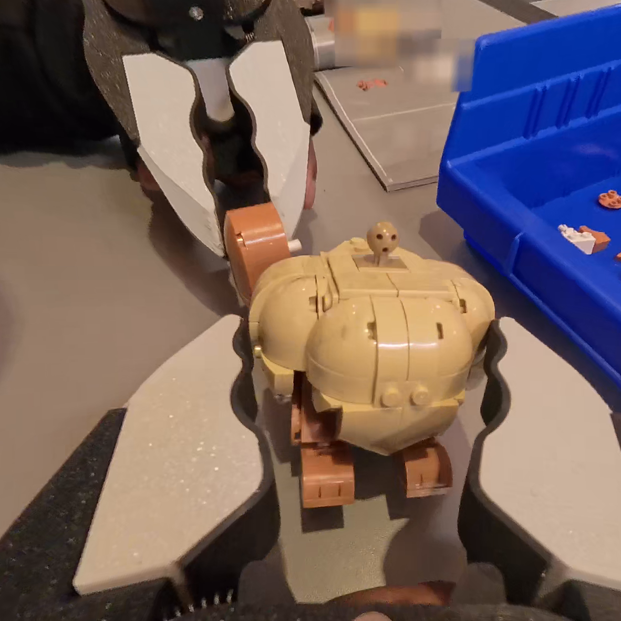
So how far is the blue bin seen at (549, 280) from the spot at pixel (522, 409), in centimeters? 11.5 cm
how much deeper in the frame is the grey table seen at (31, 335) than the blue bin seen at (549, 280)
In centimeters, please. 7.0 cm
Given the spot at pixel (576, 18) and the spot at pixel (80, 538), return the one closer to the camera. the spot at pixel (80, 538)
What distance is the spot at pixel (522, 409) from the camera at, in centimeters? 8.2 cm
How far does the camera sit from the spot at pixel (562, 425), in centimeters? 7.7 cm
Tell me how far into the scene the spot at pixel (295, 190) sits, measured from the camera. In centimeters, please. 19.7 cm
